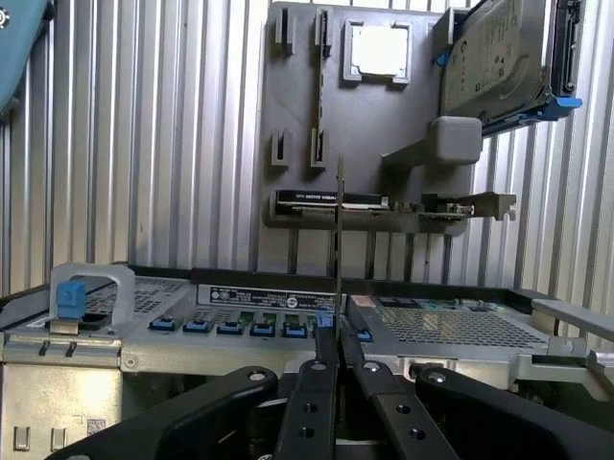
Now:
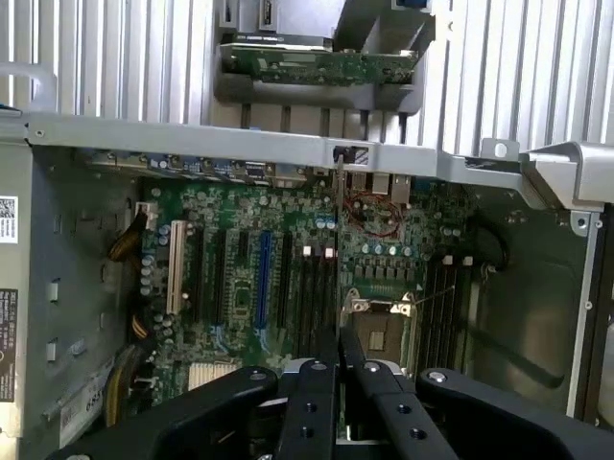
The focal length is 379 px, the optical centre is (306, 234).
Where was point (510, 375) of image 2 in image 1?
out of view
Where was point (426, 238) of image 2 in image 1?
hidden
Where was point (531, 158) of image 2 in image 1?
[599, 358]
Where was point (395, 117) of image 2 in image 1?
[440, 238]
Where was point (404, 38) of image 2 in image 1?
[450, 167]
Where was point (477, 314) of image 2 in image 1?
hidden
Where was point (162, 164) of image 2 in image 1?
hidden
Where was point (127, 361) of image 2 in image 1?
out of view
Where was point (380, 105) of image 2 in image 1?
[425, 230]
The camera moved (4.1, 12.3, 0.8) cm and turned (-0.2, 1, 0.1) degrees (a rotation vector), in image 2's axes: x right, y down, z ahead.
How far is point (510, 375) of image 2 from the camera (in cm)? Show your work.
In image 1: out of view, so can't triangulate
Depth by eye ≈ 31.1 cm
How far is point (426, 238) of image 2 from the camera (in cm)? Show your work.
In image 1: hidden, so can't triangulate
Depth by eye ≈ 37.4 cm
